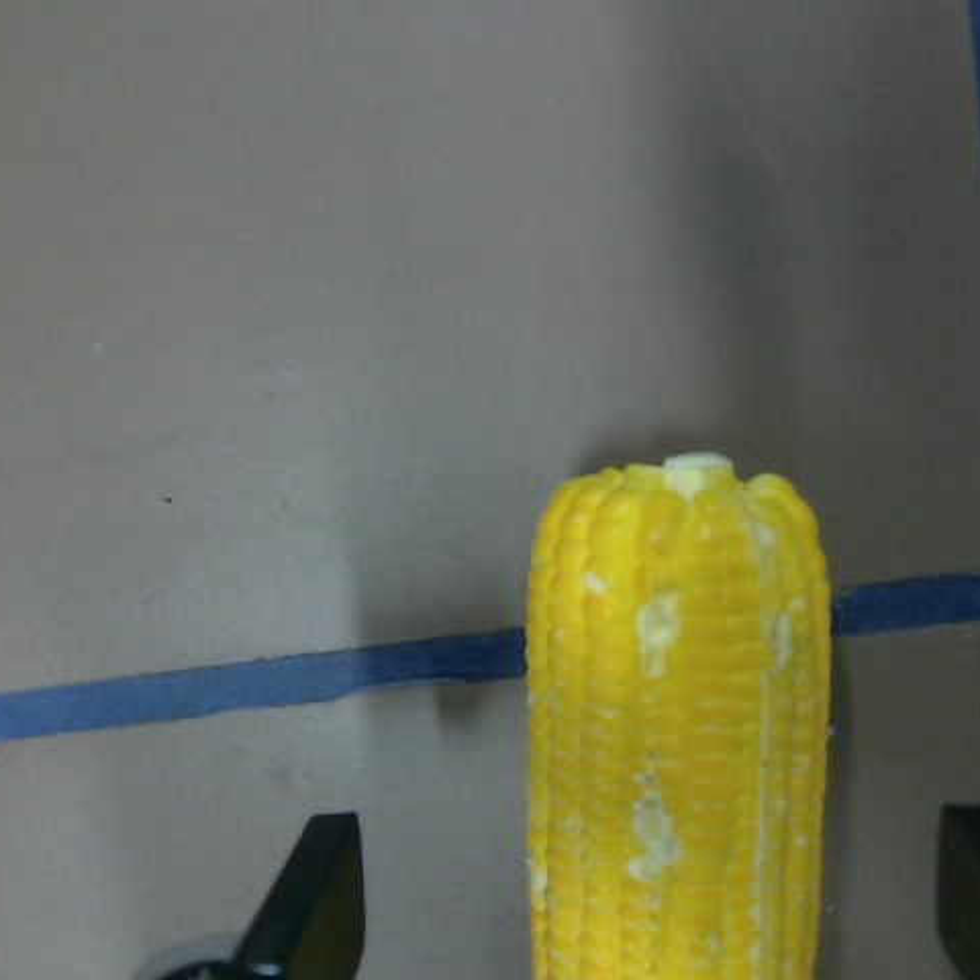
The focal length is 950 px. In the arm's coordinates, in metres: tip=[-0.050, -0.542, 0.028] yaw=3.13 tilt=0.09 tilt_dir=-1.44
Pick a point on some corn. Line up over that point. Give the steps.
Corn: at (678, 597)
Where the gripper would land: (642, 833)
Gap right in the picture ≈ 0.005 m
Gap up in the picture ≈ 0.042 m
Picture right, in the arm's axes = (cos(yaw), sin(yaw)) = (cos(3.13), sin(3.13)) = (-1.000, 0.012)
Picture up, in the arm's axes = (-sin(yaw), cos(yaw)) = (-0.012, -1.000)
Move = gap right × picture right + gap up × picture up = 0.005 × (-1.000, 0.012) + 0.042 × (-0.012, -1.000) = (-0.006, -0.042) m
Target = tip + move = (-0.050, -0.542) + (-0.006, -0.042) = (-0.056, -0.584) m
Distance to move = √((-0.006)² + (-0.042)²) = 0.042 m
Lined up before moving (within 0.02 m)? 0.042 ≥ 0.02, so no
